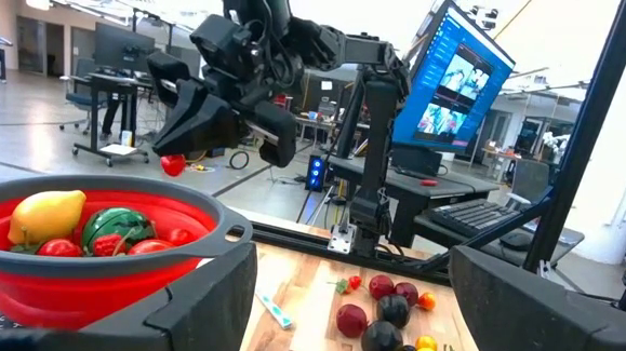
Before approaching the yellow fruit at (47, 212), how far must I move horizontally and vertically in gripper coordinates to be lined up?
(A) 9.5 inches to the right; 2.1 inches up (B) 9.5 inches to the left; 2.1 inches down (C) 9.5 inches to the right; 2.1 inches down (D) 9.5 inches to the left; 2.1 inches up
B
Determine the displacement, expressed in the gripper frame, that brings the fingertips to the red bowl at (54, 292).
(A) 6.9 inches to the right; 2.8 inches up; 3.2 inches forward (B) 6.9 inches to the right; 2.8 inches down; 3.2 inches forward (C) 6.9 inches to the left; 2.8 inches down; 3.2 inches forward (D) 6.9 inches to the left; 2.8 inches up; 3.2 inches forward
C
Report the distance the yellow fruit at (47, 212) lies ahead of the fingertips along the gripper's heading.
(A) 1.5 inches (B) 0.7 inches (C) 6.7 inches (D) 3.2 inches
C
